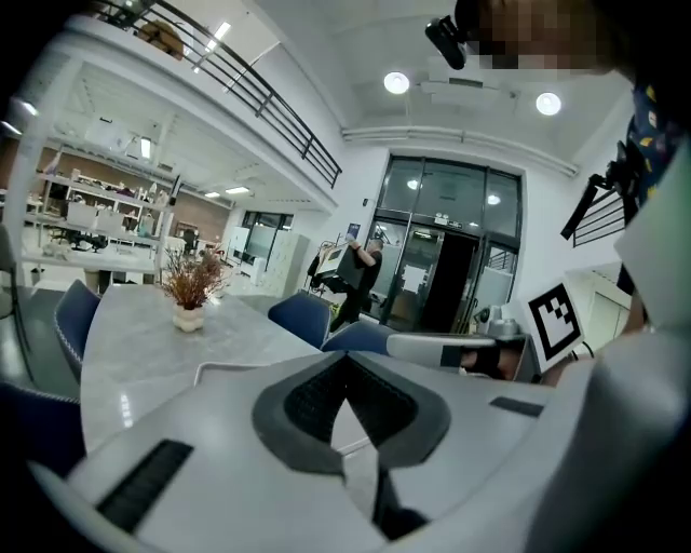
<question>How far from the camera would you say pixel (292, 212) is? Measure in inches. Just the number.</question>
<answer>185.4</answer>
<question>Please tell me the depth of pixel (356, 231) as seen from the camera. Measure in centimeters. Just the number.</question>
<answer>369.8</answer>
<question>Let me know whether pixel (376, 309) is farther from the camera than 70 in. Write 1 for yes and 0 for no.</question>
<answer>1</answer>
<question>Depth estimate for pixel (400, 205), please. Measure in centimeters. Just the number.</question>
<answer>365.0</answer>
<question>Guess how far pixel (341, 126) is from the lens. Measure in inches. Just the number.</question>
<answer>139.0</answer>
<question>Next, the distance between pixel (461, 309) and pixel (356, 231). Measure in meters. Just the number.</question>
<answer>2.789</answer>
